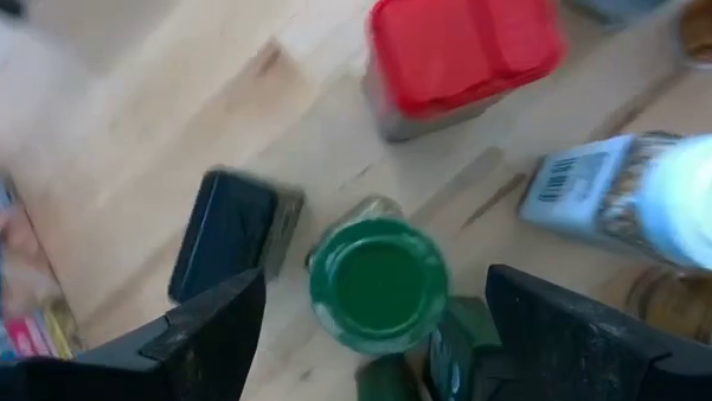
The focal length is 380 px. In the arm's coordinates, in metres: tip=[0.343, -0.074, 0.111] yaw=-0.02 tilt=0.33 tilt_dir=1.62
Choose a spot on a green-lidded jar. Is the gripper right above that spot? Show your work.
Green-lidded jar: at (379, 282)
Spot straight below the gripper: (368, 275)
Gap right in the image: about 0.003 m
Gap up in the image: about -0.003 m
Image right, in the arm's axes = (cos(yaw), sin(yaw)) = (cos(-0.02), sin(-0.02)) = (1.000, -0.020)
Image up, in the arm's axes = (-sin(yaw), cos(yaw)) = (0.020, 1.000)
Move = gap right * image right + gap up * image up = 0.003 * (1.000, -0.020) + (-0.003) * (0.020, 1.000) = (0.003, -0.003) m
New position = tip + move = (0.343, -0.074) + (0.003, -0.003) = (0.346, -0.077) m
Length of the move = sqrt(0.003^2 + (-0.003)^2) = 0.004 m
Lined up (within 0.02 m)? 0.004 < 0.02, so yes
